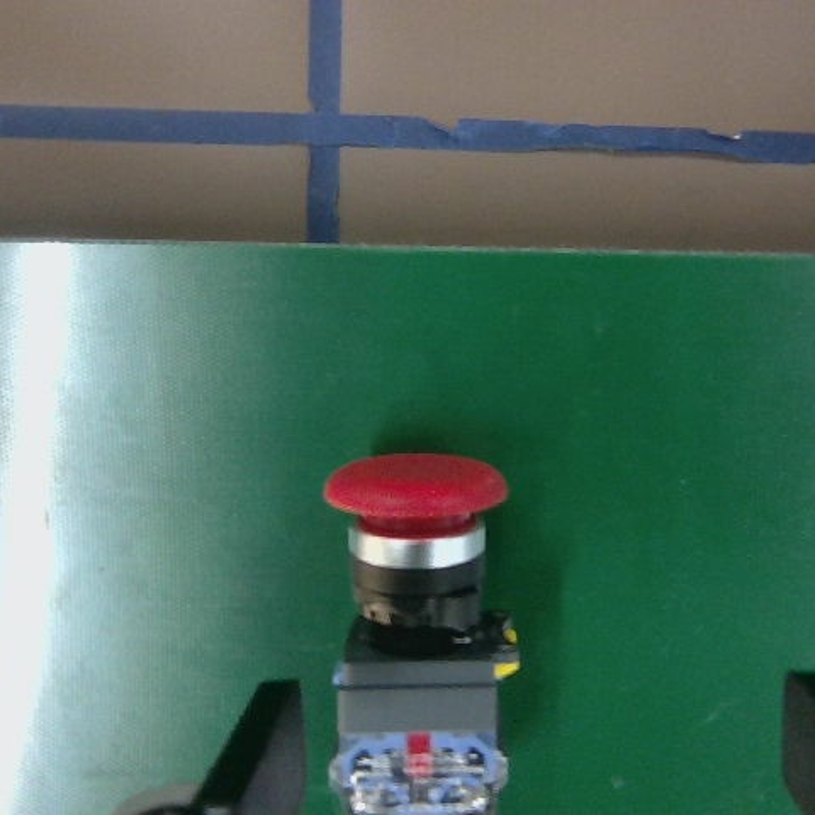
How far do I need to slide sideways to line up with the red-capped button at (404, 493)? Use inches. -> 1.1 inches left to line up with the red-capped button at (404, 493).
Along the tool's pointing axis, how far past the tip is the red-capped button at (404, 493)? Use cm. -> 1.2 centimeters forward.
